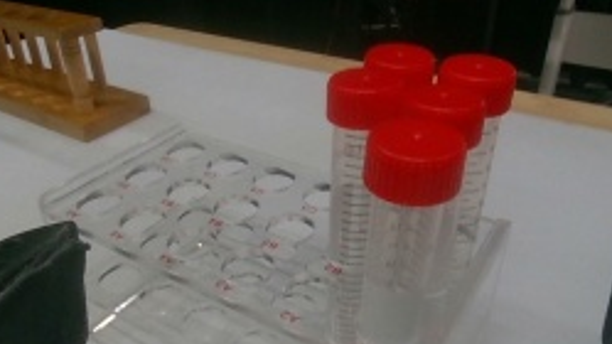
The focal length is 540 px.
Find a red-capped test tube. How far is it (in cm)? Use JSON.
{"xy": [364, 92], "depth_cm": 13.5}
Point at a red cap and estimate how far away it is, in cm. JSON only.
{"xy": [414, 146], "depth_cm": 11.1}
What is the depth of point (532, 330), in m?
0.233
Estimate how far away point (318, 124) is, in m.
0.417
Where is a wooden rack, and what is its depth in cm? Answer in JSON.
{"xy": [35, 82], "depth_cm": 48.2}
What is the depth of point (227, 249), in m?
0.177
